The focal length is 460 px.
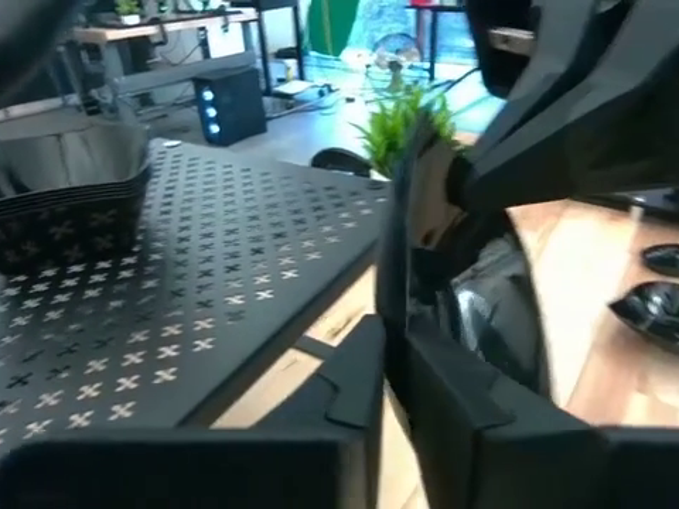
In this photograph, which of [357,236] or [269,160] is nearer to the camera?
[357,236]

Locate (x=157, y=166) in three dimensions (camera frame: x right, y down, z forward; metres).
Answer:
(-0.118, -0.058, 0.302)

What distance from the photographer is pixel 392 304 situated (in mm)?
96

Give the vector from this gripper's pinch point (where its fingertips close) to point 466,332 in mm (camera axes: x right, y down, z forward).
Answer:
(23, 2, 19)

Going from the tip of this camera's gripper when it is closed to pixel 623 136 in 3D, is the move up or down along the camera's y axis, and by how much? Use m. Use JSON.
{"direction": "up", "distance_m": 0.056}

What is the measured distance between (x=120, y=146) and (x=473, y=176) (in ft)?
0.630

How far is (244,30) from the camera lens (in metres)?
3.699

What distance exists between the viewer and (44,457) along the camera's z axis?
0.118ft

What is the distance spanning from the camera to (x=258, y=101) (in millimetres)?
3595

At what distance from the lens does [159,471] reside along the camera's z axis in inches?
1.42

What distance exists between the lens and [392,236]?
0.329ft

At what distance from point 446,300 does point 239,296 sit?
0.083 meters

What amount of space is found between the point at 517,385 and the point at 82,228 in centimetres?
18.6

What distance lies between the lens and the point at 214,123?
348.7 centimetres

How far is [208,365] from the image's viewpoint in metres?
0.144

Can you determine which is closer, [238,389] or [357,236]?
[238,389]

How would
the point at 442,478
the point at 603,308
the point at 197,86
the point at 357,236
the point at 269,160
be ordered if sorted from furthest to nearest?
the point at 197,86 > the point at 603,308 > the point at 269,160 > the point at 357,236 > the point at 442,478

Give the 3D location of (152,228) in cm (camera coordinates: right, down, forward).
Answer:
(-9.2, -1.3, 22.8)

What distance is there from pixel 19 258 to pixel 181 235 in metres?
0.066

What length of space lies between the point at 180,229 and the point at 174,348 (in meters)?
0.087

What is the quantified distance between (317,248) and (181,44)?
3869 mm

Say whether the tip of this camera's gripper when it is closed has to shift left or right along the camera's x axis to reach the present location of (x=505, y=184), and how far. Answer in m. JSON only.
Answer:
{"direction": "right", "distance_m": 0.037}

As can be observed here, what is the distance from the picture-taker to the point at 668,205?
51.1cm

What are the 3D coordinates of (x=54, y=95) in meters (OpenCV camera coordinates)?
(-2.509, -1.401, 4.081)

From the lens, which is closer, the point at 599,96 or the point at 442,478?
the point at 442,478

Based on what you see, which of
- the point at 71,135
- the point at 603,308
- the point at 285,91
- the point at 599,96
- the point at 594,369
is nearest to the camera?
the point at 599,96

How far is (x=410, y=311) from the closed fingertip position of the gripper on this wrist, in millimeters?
12
